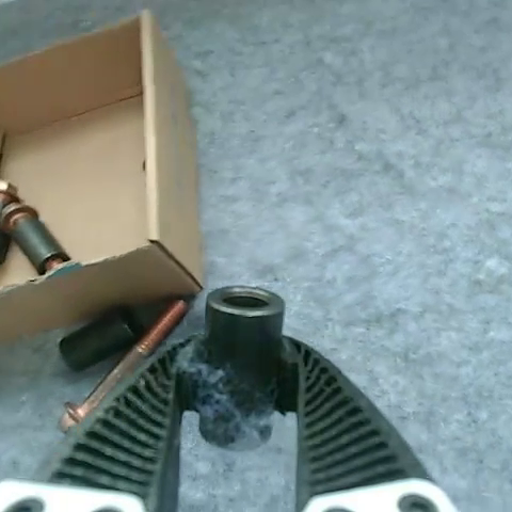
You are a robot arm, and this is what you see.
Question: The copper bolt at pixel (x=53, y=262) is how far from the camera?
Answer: 25.1 cm

